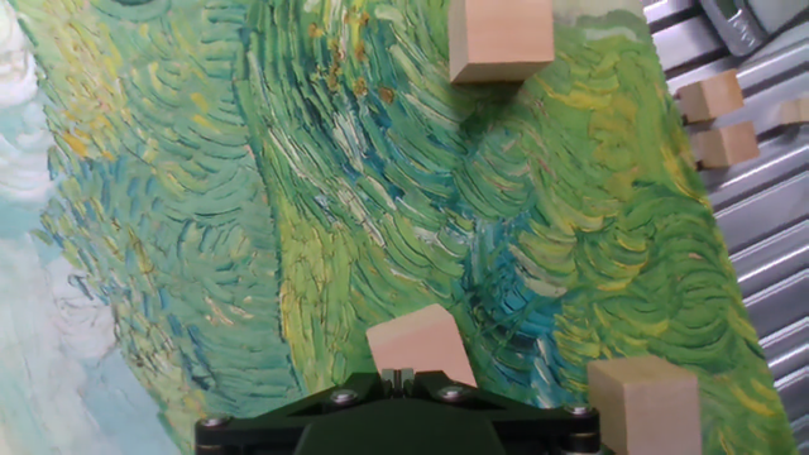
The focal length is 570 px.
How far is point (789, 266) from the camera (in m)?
0.482
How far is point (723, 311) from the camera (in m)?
0.473
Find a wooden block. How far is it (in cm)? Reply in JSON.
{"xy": [645, 391], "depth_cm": 40.1}
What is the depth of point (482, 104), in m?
0.441
